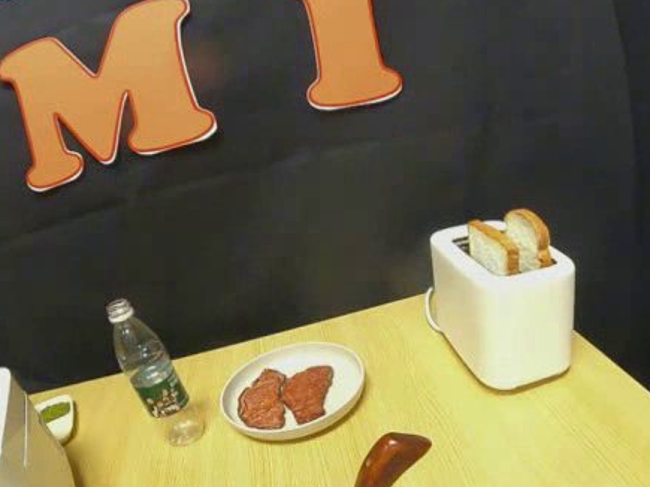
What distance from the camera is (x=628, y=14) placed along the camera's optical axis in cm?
71.0

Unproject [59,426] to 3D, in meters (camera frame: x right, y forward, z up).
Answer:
(-0.461, 0.665, -0.327)

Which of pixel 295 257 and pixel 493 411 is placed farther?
pixel 295 257

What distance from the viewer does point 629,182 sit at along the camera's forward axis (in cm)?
87.9

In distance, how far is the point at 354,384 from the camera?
594mm

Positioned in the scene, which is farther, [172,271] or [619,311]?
[619,311]

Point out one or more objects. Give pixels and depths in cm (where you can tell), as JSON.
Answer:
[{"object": "small dish", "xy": [57, 410], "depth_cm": 72.1}, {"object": "water bottle", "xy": [151, 368]}, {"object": "wooden table", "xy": [607, 457], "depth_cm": 35.5}]

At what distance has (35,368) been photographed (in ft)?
2.83

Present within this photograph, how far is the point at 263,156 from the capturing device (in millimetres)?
800

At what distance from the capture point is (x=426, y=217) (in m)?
0.87

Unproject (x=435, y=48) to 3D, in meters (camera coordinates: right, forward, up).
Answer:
(0.183, 0.771, 0.397)

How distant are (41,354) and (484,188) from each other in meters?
0.97

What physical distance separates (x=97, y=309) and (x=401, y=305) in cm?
57.1

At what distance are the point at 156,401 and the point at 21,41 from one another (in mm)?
744

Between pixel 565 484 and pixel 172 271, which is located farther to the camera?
pixel 172 271

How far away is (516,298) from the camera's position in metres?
0.46

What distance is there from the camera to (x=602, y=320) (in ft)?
3.11

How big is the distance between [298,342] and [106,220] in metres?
0.42
